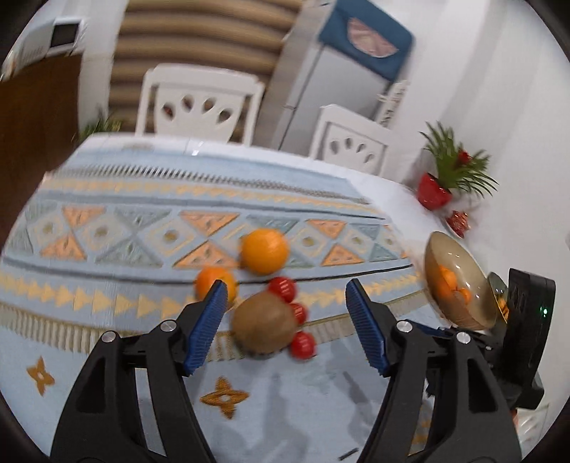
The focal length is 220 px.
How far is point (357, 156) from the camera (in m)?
0.774
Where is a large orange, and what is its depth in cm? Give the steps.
Position in the image: (266, 246)
Endpoints: (241, 251), (289, 251)
Apparent size = 289 - 241 = 48 px
Physical size ≈ 5.6 cm
Depth = focal length · physical size / apparent size = 220 · 5.6 / 48 = 25.7 cm
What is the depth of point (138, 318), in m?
0.169
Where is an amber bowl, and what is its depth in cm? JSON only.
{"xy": [444, 251], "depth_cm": 44.8}
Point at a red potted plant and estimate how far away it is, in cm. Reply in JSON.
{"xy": [460, 171], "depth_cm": 60.4}
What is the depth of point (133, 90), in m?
1.123
